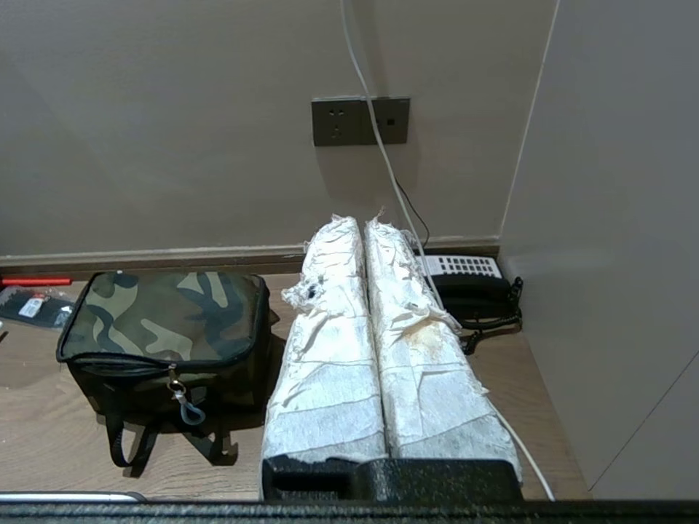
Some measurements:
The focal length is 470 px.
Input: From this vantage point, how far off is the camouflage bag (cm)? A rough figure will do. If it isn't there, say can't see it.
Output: About 75 centimetres
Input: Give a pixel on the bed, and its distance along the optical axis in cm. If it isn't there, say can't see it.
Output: can't see it
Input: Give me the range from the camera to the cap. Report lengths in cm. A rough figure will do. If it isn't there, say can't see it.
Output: can't see it
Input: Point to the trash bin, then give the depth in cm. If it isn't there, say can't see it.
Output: can't see it
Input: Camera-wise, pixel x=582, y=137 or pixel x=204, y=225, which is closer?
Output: Pixel x=582, y=137
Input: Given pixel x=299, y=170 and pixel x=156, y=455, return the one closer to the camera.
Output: Pixel x=156, y=455
